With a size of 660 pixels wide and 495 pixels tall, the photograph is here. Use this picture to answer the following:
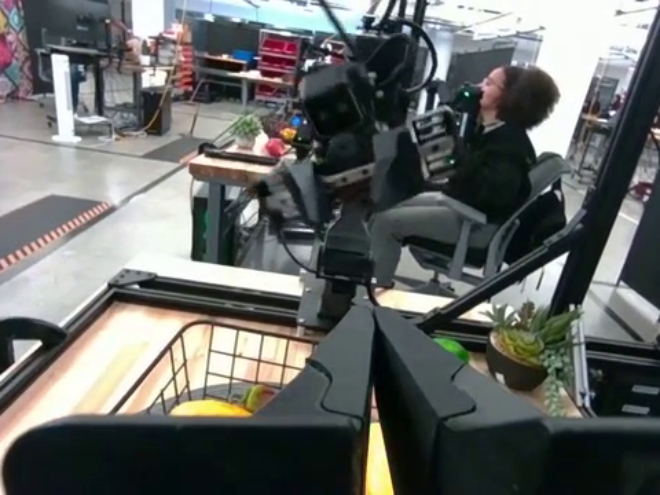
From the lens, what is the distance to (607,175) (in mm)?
614

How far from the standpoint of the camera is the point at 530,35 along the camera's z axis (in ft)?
14.405

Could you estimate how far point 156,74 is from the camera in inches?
208.97

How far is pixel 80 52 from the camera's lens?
15.956 feet

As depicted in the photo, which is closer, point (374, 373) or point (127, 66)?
point (374, 373)

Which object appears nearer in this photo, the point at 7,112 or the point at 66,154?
the point at 66,154

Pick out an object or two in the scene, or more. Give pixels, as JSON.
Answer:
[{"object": "person", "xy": [501, 138]}]

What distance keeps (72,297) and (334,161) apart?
7.430ft

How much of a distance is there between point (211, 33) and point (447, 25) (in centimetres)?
264.9

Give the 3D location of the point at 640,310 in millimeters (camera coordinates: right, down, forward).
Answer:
(1981, 400, 2778)

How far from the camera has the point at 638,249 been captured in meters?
2.985

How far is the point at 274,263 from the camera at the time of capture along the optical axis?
2.575m

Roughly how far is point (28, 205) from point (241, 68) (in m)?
2.972

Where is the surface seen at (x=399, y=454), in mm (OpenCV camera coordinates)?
(12, 36, 78)

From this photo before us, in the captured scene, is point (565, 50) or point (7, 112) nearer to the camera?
point (565, 50)

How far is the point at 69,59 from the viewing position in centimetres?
490.8

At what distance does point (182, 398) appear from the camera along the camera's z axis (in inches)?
21.69

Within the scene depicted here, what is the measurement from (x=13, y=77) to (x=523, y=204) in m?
6.002
